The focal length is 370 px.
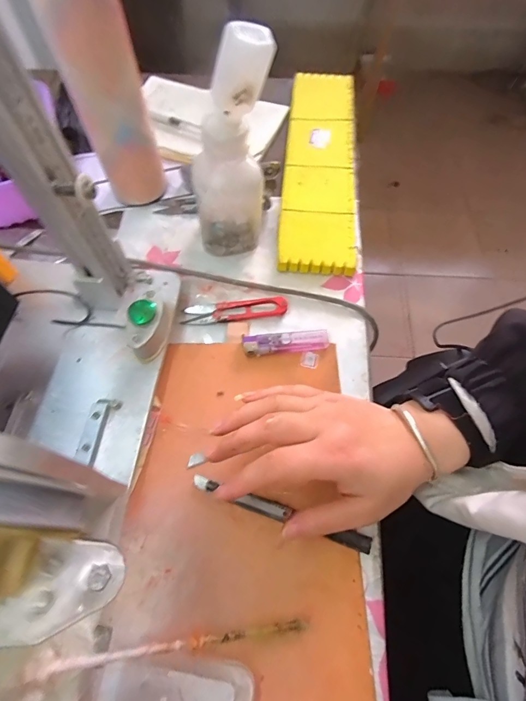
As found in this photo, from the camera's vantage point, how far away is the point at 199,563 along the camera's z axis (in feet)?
0.871

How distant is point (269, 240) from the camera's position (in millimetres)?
404

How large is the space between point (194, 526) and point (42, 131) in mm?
280

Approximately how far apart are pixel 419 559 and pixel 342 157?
45.3 cm

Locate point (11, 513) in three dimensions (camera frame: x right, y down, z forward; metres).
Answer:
(-0.085, 0.055, 0.127)

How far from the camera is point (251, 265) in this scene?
1.277ft

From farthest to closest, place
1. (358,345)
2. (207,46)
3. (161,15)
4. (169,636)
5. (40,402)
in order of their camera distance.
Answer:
(207,46), (161,15), (358,345), (40,402), (169,636)

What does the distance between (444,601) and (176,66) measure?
1915mm

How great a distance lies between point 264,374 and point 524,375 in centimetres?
19.7

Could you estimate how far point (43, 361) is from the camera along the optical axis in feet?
1.054

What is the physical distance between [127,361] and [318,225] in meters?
0.241

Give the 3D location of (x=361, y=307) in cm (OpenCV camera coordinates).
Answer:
(9.6, -4.2, 36.3)

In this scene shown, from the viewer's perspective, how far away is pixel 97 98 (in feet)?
1.071

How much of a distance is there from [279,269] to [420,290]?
0.916 meters

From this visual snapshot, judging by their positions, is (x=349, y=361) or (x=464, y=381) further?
(x=349, y=361)

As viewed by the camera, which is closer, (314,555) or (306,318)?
(314,555)

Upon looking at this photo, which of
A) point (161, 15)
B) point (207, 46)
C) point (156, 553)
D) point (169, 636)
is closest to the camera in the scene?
point (169, 636)

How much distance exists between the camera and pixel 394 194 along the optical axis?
146.1 centimetres

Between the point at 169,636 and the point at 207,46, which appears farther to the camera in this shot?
the point at 207,46

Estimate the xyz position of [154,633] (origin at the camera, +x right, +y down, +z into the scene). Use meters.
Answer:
(-0.071, 0.186, 0.244)

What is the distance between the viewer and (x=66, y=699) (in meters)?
0.220

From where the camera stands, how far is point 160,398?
1.059 ft

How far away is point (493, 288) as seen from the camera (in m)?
1.191
